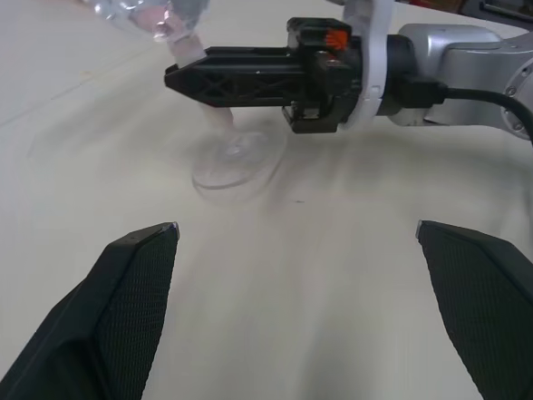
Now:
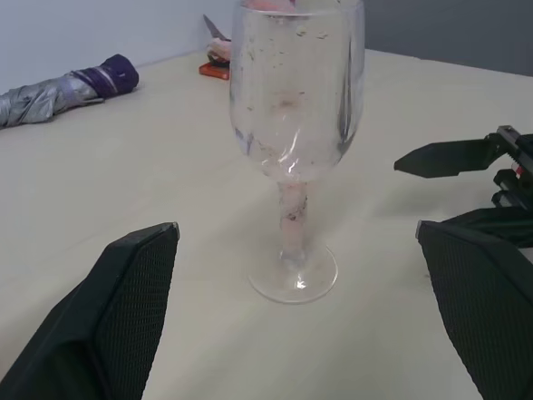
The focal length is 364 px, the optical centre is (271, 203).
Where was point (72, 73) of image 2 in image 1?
out of view
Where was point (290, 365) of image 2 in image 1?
hidden
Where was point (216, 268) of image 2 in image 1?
[45, 227]
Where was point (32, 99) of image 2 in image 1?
out of view
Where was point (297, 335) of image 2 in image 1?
hidden
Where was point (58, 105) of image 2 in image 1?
out of view
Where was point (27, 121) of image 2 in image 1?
out of view
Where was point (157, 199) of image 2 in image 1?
out of view
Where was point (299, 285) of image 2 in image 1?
hidden
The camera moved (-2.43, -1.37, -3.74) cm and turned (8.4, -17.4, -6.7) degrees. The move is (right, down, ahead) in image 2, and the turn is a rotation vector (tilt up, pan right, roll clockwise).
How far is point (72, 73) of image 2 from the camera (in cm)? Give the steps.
Match in image 1: out of view, so can't triangulate
Depth ≈ 50.7 cm
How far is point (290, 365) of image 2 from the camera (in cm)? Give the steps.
Match in image 1: hidden, so can't triangulate
Depth ≈ 20.7 cm
